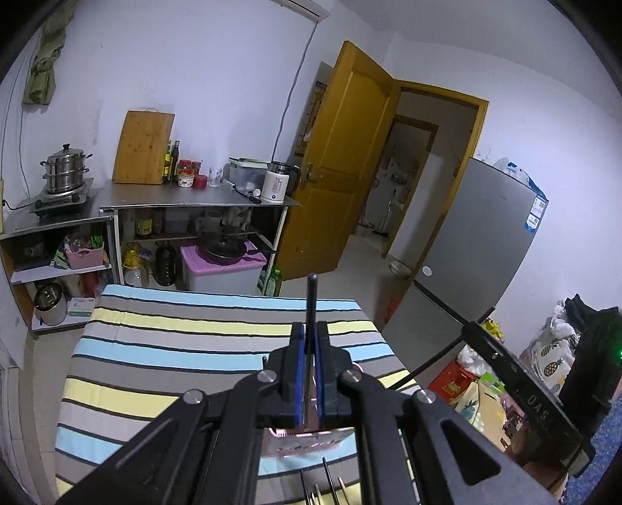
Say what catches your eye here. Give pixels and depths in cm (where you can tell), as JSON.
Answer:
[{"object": "steel counter", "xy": [194, 198], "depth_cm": 110.5}, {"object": "cutting board", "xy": [144, 148], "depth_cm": 100.4}, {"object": "steamer pot", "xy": [66, 173]}, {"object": "black chopstick", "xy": [312, 299], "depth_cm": 11.2}, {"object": "grey fridge", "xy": [478, 249], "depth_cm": 96.4}, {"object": "kettle", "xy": [278, 187], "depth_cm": 133.1}]

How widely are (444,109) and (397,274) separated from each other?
227.2 cm

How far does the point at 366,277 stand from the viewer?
8.377 ft

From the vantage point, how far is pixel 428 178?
8.572ft

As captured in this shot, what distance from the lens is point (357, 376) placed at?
3.07 inches

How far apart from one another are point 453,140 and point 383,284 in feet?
6.576

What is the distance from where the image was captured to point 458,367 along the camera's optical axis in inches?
45.95

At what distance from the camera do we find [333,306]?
71.0 centimetres

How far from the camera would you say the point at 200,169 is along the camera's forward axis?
4.481 feet

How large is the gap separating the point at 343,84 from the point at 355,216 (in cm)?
120.9

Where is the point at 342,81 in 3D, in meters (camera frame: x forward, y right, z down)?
(1.231, 0.234, -1.242)

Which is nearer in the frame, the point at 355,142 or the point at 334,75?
the point at 334,75

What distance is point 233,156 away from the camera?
146.9 centimetres

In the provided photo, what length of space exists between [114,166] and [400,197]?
4.071m

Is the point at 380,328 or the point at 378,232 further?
the point at 378,232

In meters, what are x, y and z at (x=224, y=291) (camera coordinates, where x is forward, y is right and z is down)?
(1.460, -0.527, 0.153)

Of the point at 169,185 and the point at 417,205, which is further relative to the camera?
the point at 417,205

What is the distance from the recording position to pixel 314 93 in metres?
1.534
